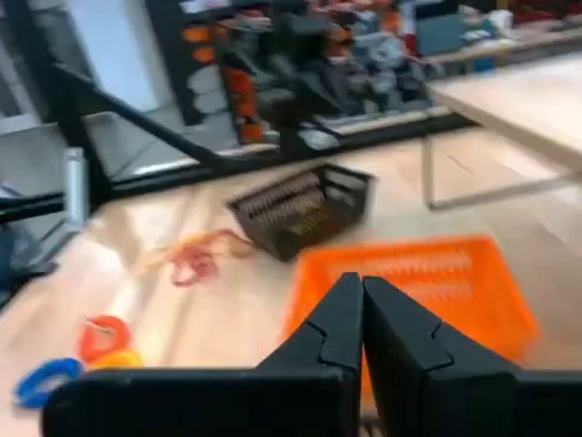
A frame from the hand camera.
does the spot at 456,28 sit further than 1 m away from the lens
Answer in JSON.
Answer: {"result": true}
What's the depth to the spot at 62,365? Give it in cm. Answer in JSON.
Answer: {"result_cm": 36.1}
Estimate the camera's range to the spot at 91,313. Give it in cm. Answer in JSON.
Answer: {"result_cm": 45.1}
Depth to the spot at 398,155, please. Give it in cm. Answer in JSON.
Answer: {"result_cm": 66.8}
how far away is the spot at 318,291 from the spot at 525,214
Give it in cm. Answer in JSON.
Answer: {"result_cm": 25.7}
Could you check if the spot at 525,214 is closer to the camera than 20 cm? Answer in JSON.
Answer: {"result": false}
